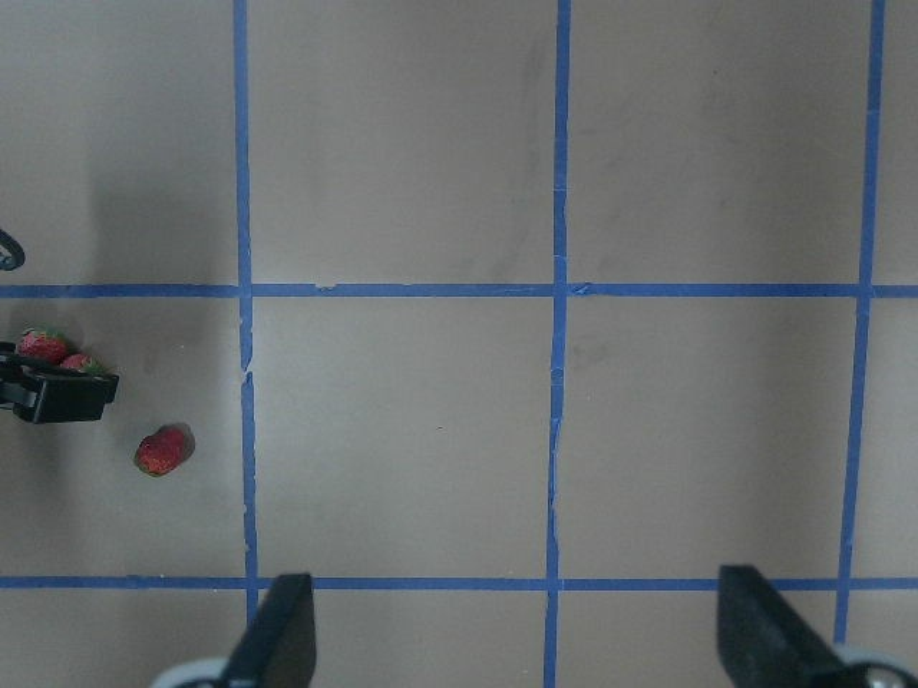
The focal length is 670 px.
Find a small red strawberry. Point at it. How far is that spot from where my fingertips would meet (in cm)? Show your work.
Where the fingertips would meet: at (511, 585), depth ≈ 16.0 cm
Small red strawberry: at (164, 450), depth ≈ 50.5 cm
Ahead = object depth − fingertip depth = 50.5 − 16.0 = 34.5 cm
Right of the fingertips ≈ -23.7 cm
Down from the fingertips ≈ 2.1 cm
Distance = √(ahead² + right² + down²) = √(34.5² + (-23.7)² + 2.1²) = 41.9 cm
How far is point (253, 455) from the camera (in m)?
0.53
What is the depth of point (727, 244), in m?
0.51
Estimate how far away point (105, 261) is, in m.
0.51
